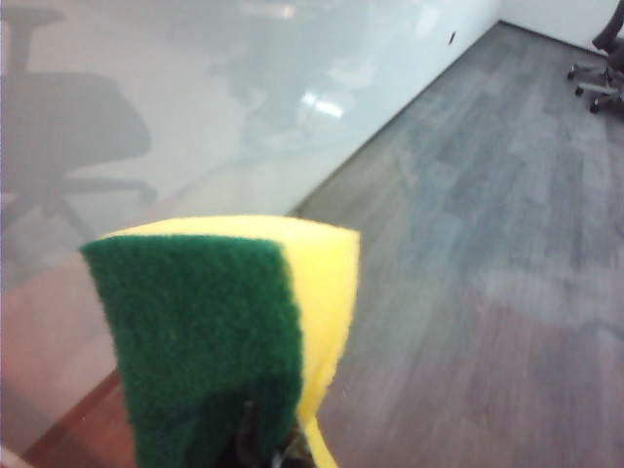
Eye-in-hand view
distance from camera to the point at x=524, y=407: 1.38 meters.
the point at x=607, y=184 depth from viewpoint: 2.70 meters.
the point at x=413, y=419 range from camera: 1.27 meters.
